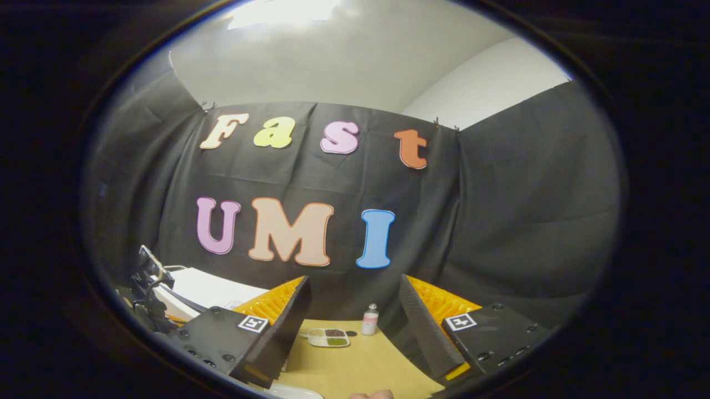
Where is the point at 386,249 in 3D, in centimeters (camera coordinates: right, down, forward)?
(15.0, 25.4, 82.3)

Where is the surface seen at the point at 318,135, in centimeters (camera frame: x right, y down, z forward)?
(-20.4, -42.1, 90.1)

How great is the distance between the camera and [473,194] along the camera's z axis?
27.64 inches

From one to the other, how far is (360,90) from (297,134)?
154.2 cm

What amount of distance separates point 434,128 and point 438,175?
39.7 cm

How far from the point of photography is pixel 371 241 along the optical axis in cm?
81.6

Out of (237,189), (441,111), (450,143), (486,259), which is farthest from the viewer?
(441,111)

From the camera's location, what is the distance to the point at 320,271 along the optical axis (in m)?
0.752

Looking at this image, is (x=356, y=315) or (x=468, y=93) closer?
(x=356, y=315)

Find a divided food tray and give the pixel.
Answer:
[329, 338]

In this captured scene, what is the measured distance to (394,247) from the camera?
830 mm

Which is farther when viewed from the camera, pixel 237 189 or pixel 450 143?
pixel 450 143

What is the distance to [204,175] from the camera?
27.84 inches

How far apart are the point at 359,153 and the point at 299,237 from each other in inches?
22.21

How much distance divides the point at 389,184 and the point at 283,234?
57.8 centimetres

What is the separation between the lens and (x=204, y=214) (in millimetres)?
657

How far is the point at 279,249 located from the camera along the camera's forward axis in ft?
2.386

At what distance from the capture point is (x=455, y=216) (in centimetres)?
79.2
